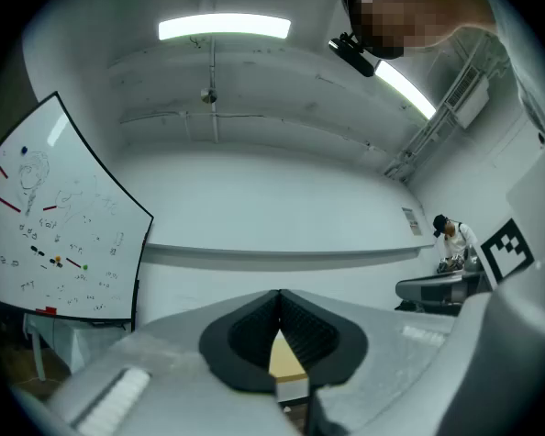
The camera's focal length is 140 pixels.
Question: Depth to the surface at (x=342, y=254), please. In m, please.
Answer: 1.40 m.

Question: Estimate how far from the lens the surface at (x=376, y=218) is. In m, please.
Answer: 1.59 m.

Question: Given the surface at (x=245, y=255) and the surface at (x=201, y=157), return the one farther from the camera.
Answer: The surface at (x=201, y=157).

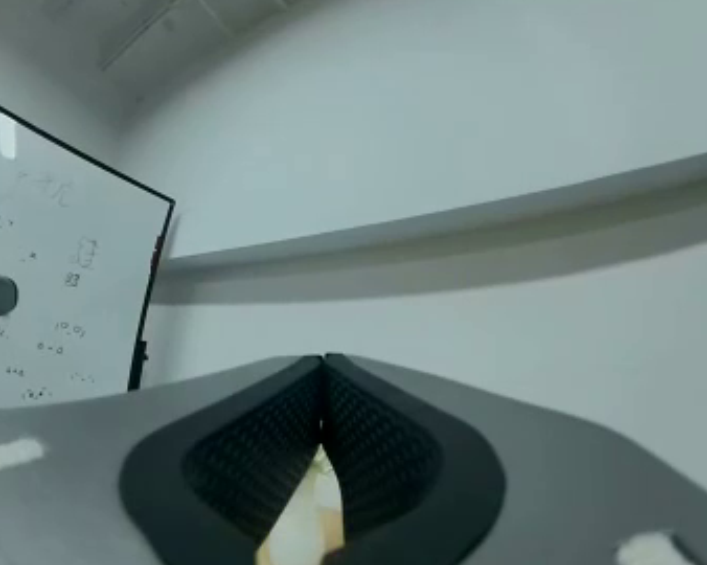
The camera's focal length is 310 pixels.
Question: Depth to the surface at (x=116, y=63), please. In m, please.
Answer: 1.63 m.

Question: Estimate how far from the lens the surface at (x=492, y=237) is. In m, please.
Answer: 0.78 m.

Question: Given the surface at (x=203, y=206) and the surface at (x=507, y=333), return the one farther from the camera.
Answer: The surface at (x=203, y=206).

